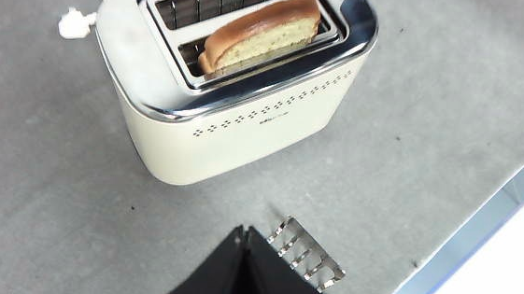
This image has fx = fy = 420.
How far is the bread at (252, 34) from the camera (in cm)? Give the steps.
Actual span ≈ 10.0 cm
Opposite edges: (202, 51), (319, 13)
Apparent span = √((319 - 202)² + (51 - 13)²) = 123 px
Depth = focal length × actual span / apparent span = 420 × 10.0 / 123 = 34.1 cm
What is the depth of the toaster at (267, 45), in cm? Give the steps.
Actual span ≈ 25.0 cm
Opposite edges: (119, 97), (372, 10)
Apparent span = √((372 - 119)² + (97 - 10)²) = 268 px
Depth = focal length × actual span / apparent span = 420 × 25.0 / 268 = 39.2 cm
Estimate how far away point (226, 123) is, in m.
0.379
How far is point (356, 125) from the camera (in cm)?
56.4
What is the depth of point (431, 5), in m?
0.669
